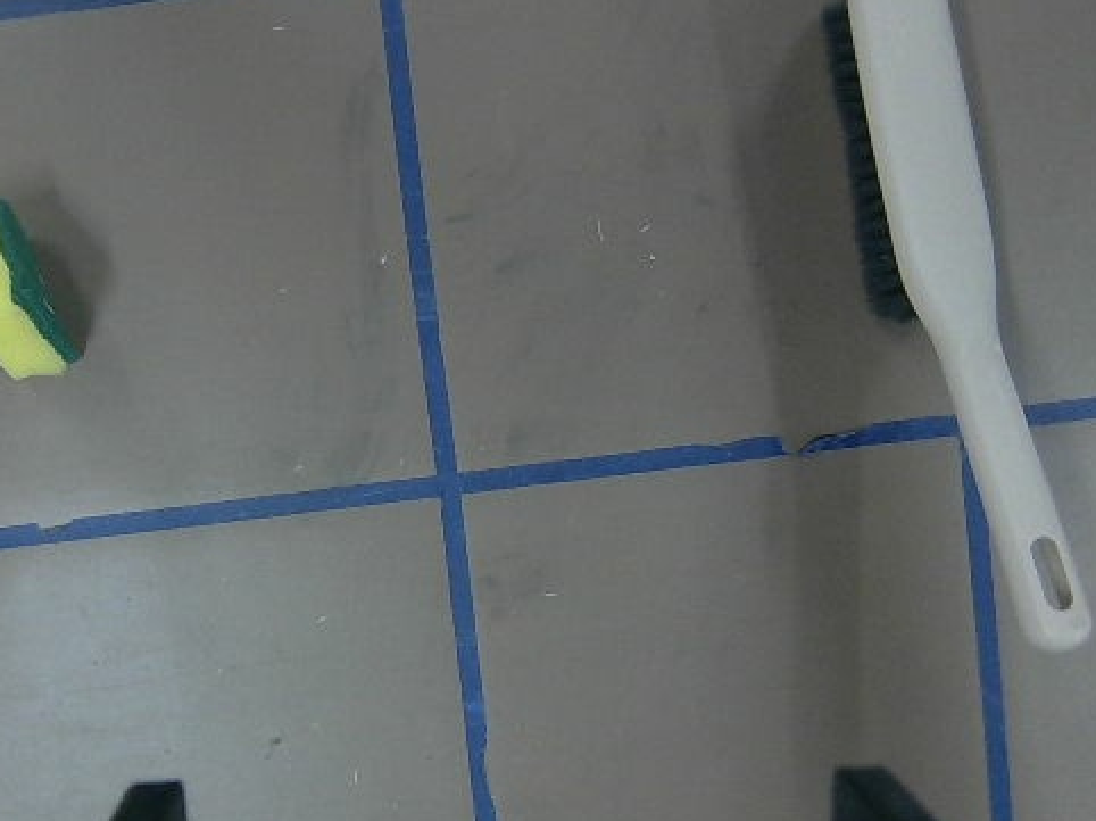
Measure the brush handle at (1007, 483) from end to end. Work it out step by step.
Physical size ≈ 12.5 cm
Endpoints: (960, 339), (1063, 650)
Apparent size = √((1063 - 960)² + (650 - 339)²) = 328 px
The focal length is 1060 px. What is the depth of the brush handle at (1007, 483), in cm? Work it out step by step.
Depth = focal length · physical size / apparent size = 1060 · 12.5 / 328 = 40.4 cm
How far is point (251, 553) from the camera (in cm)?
48.6
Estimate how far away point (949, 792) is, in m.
0.487
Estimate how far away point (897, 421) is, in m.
0.479
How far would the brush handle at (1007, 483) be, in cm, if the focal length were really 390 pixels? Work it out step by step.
Depth = focal length · physical size / apparent size = 390 · 12.5 / 328 = 14.9 cm
